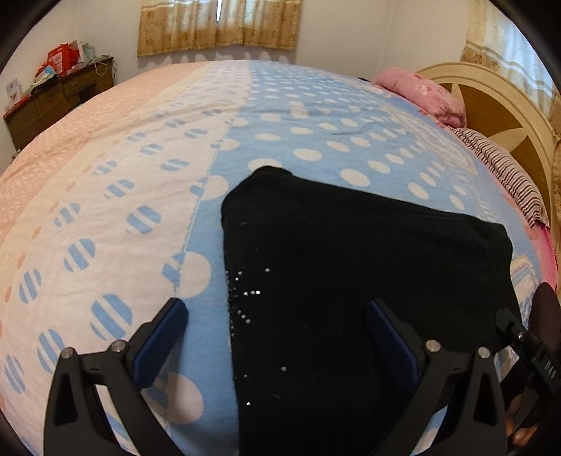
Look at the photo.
the blue dotted bedspread at (315, 140) distance to camera ... 25.6 cm
depth reading for the spot at (162, 326) ... 7.9 cm
the blue dotted bedspread at (315, 140) → the spot at (196, 135) length ... 15.2 cm
depth reading for the spot at (367, 252) ... 13.4 cm
the spot at (243, 353) depth value ... 9.2 cm
distance camera to the spot at (421, 327) ... 10.2 cm
range to the spot at (268, 295) ... 11.0 cm
